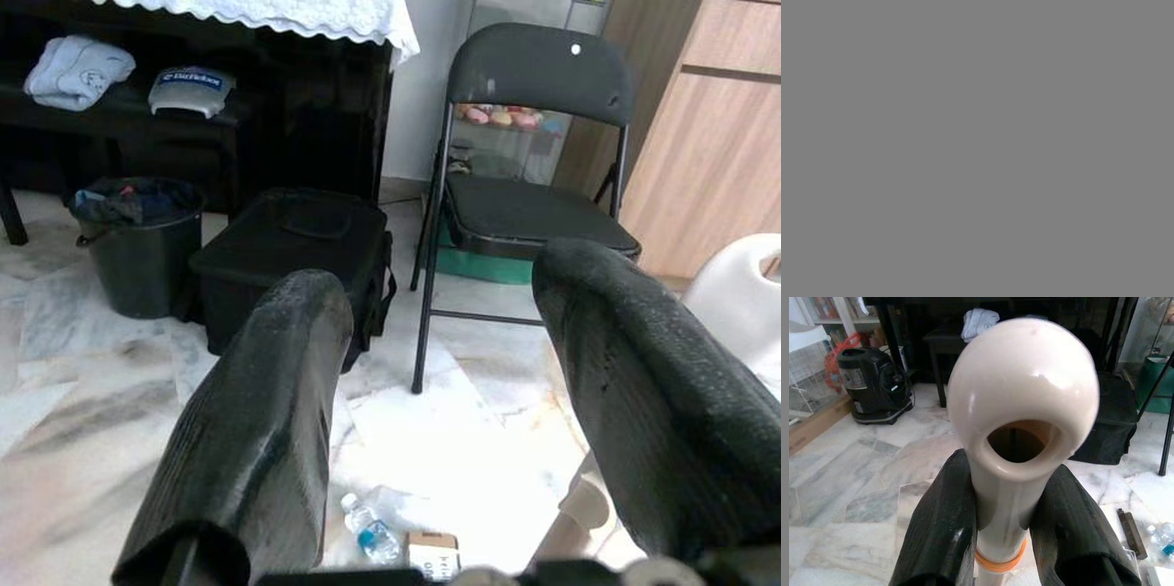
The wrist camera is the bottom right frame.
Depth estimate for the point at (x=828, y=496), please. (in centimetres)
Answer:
About 100 centimetres from the camera.
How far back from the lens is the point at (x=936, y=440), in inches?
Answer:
Around 50 inches.
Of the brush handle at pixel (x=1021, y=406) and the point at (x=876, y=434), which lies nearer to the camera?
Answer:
Looks like the brush handle at pixel (x=1021, y=406).
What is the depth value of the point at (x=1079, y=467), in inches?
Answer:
I'd estimate 42 inches.
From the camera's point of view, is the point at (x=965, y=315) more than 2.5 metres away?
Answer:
No.
